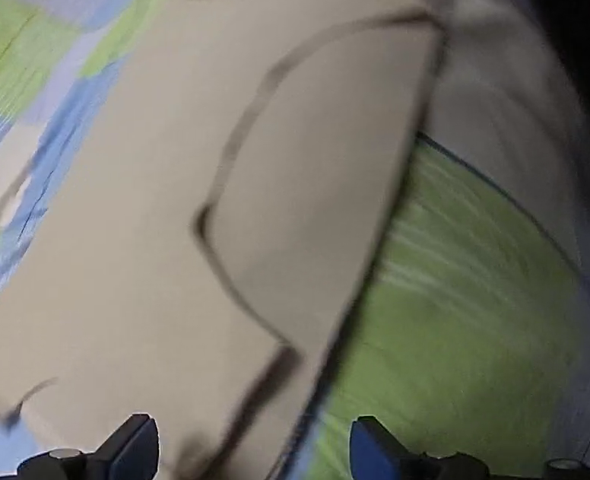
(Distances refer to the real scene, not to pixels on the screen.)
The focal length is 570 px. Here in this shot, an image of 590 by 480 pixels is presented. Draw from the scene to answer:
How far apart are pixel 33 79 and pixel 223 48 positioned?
17.89 inches

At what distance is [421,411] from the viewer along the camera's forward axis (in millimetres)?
216

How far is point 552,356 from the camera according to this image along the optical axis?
10.53 inches

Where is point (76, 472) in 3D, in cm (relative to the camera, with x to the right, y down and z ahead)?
(-4.1, 4.3, 9.5)

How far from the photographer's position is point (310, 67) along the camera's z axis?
0.264 meters

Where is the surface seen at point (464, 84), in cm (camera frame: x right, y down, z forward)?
(8.5, -7.9, 27.3)

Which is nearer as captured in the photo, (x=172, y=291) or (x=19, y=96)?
(x=172, y=291)

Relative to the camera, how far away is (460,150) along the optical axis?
0.260 meters

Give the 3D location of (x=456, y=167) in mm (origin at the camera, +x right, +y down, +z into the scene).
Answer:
(74, -34, 254)

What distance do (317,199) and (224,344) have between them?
68mm

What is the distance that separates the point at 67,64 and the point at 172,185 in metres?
0.499

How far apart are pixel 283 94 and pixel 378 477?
0.629ft

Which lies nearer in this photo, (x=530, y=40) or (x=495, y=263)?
(x=495, y=263)

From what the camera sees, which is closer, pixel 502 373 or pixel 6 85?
pixel 502 373

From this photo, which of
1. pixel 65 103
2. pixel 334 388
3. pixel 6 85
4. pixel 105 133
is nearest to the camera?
pixel 334 388

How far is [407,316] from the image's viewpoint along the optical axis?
0.224m

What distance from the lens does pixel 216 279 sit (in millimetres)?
223

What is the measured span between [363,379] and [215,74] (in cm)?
19.2

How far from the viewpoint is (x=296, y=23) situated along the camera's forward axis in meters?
0.287

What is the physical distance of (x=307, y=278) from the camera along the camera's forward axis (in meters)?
0.215

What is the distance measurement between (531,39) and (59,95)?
525 mm

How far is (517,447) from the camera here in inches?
10.08

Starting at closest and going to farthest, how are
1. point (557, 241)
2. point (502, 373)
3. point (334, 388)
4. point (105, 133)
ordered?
point (334, 388), point (502, 373), point (557, 241), point (105, 133)
